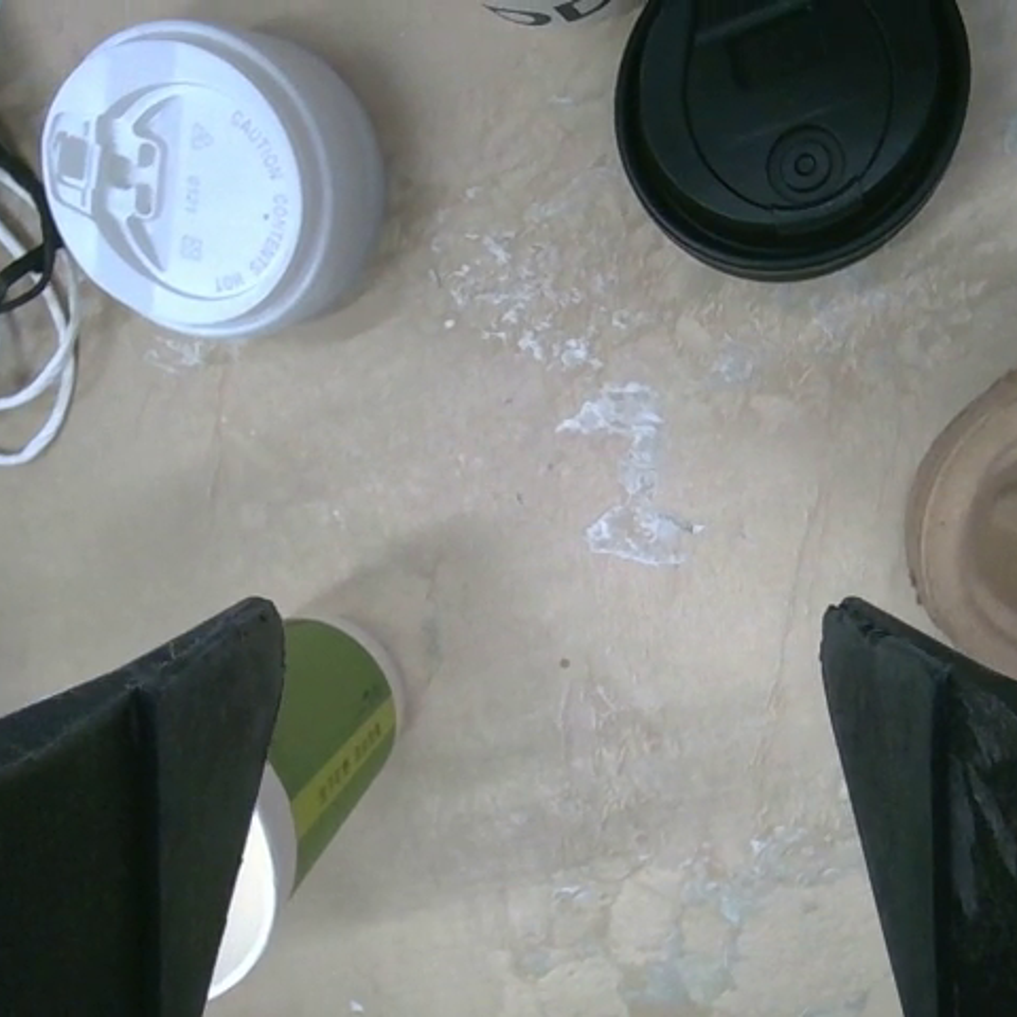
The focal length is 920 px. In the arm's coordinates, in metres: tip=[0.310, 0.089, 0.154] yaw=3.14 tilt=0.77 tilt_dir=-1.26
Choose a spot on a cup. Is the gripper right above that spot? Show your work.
Cup: at (333, 732)
Going straight down, the gripper lands at: (690, 495)
Gap right in the image: about -0.095 m
Gap up in the image: about -0.066 m
Image right, in the arm's axes = (cos(yaw), sin(yaw)) = (cos(3.14), sin(3.14)) = (-1.000, 0.002)
Image up, in the arm's axes = (-sin(yaw), cos(yaw)) = (-0.002, -1.000)
Move = gap right * image right + gap up * image up = -0.095 * (-1.000, 0.002) + (-0.066) * (-0.002, -1.000) = (0.095, 0.066) m
New position = tip + move = (0.310, 0.089) + (0.095, 0.066) = (0.405, 0.155) m
Distance to move = sqrt(0.095^2 + 0.066^2) = 0.116 m
Lined up (within 0.02 m)? 0.116 >= 0.02, so no
